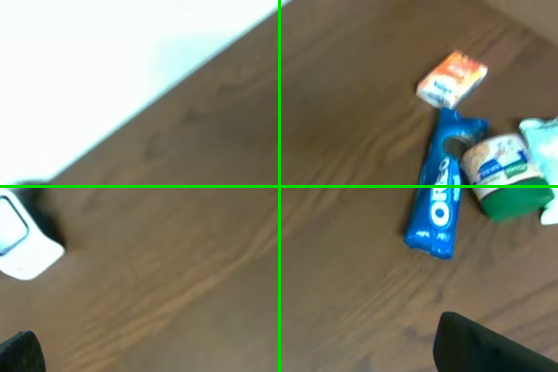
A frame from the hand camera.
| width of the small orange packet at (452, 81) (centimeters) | 5.5 |
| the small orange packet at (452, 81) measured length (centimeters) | 8.1 |
